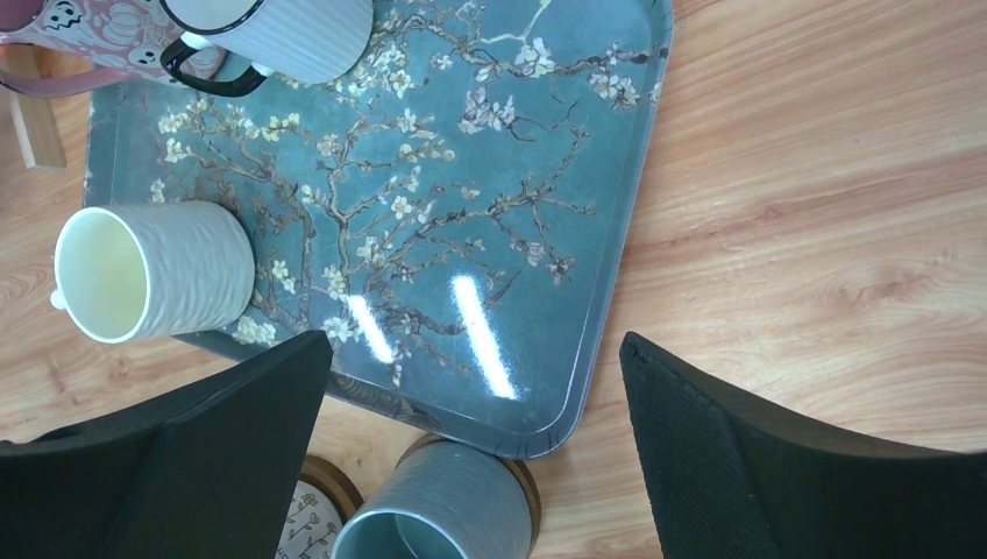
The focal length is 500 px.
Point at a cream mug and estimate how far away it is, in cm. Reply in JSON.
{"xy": [151, 270], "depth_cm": 31.0}
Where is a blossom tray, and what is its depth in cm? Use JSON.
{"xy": [582, 233], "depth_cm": 30.8}
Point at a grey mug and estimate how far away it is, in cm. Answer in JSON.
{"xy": [437, 522], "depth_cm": 25.5}
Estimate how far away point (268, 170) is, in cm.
37.6
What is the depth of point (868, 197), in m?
0.263
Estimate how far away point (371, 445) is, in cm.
37.4
